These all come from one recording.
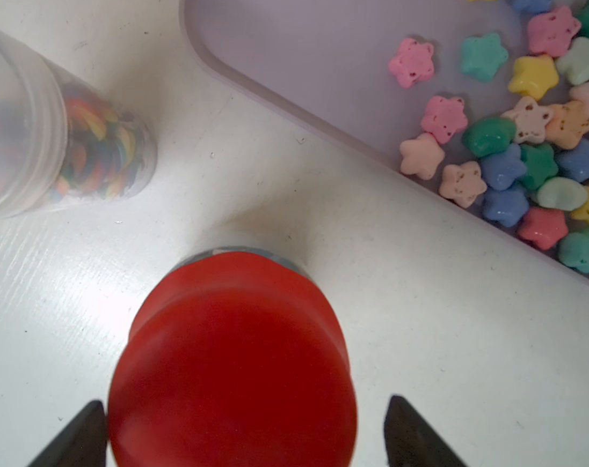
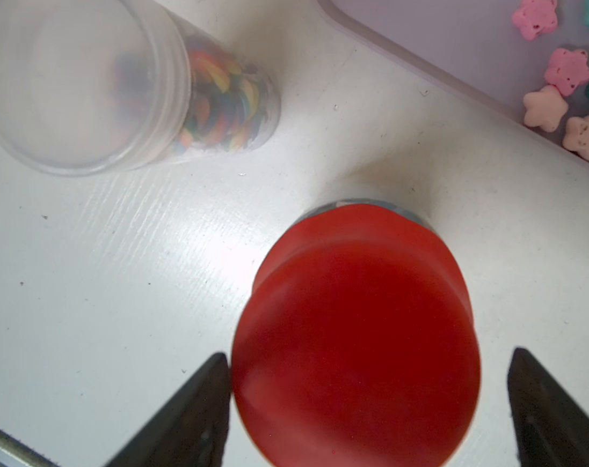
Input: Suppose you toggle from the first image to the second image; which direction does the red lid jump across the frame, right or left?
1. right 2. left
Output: 1. right
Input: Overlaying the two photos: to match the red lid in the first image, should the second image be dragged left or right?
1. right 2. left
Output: 2. left
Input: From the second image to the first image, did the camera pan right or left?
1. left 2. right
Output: 2. right
